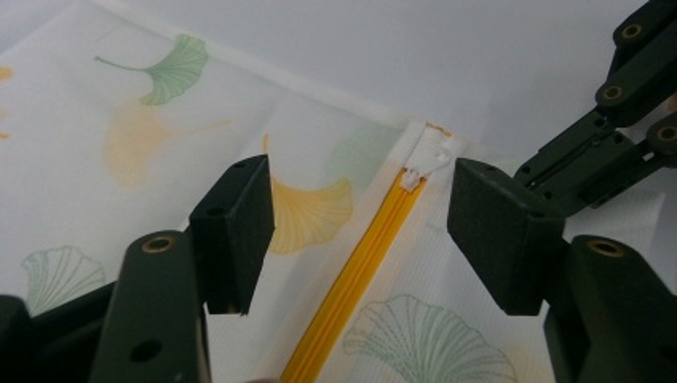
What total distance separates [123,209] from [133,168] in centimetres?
2.1

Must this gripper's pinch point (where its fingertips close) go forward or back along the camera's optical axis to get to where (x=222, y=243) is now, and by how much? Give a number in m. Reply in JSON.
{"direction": "back", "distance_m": 0.033}

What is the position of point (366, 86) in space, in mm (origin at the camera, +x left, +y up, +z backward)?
(-15, 55, -182)

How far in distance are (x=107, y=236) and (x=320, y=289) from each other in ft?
0.287

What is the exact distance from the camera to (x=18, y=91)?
0.181m

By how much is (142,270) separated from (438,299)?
0.099 meters

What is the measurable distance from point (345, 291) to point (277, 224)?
38 mm

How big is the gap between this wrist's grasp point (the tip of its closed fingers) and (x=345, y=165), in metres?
0.048

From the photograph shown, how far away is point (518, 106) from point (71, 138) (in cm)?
22.0

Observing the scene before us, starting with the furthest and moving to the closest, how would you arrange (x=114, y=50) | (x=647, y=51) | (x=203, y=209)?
(x=114, y=50) → (x=647, y=51) → (x=203, y=209)

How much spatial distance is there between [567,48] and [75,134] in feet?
0.880

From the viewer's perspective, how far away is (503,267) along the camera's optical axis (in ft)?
0.252

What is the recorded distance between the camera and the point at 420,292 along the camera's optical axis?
12.7cm

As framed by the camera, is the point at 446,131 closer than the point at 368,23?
Yes

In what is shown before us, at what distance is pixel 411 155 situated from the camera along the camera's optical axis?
15.5cm

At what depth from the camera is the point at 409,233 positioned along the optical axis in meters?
0.139

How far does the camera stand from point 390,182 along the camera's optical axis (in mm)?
150

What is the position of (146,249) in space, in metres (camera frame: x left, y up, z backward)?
(0.039, -0.012, -0.070)

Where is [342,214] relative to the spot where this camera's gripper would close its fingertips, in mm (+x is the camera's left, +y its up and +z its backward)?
(3, -14, -35)

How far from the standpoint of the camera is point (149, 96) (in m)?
0.178

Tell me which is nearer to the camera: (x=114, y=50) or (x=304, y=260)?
(x=304, y=260)

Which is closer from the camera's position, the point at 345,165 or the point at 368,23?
the point at 345,165

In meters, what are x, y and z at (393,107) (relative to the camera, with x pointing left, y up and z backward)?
(-0.028, 0.042, -0.174)

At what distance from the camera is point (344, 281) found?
0.129 meters

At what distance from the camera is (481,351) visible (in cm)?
11.7

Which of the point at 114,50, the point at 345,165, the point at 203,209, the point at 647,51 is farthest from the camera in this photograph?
the point at 114,50

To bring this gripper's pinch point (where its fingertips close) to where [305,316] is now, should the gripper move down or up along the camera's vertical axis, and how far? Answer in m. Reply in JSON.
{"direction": "down", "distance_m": 0.049}
